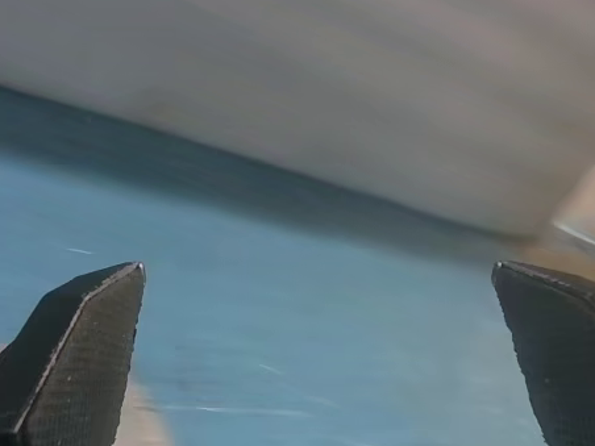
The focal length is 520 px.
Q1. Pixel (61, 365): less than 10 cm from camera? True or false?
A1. true

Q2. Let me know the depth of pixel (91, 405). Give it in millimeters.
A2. 75 mm

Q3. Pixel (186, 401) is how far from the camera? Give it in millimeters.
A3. 262 mm

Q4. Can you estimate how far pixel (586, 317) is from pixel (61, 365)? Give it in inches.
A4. 2.9 in

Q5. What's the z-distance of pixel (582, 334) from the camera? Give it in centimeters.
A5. 7.9 cm

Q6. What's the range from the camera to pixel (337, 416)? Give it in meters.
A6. 0.307 m

